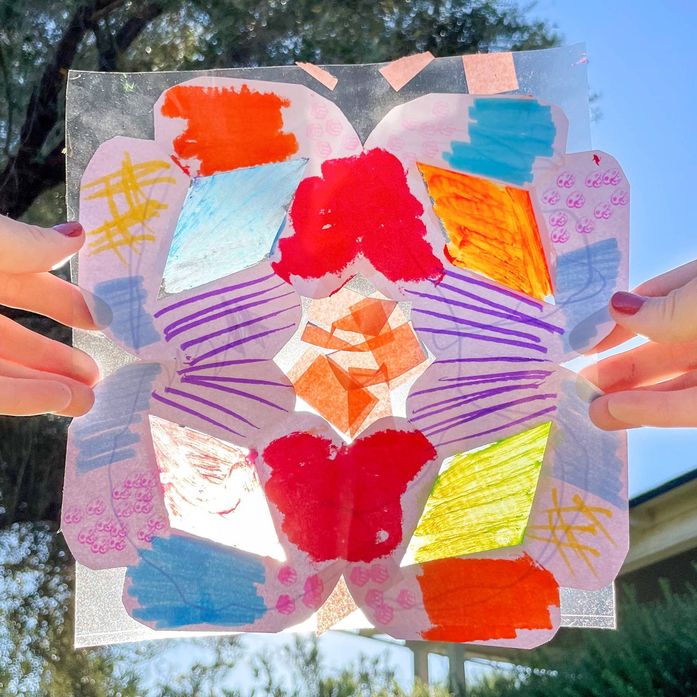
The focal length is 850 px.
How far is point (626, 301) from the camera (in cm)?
32.2
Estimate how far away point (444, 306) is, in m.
0.344
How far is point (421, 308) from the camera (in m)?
0.344
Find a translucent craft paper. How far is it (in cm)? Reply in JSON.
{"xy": [351, 366], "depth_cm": 36.2}
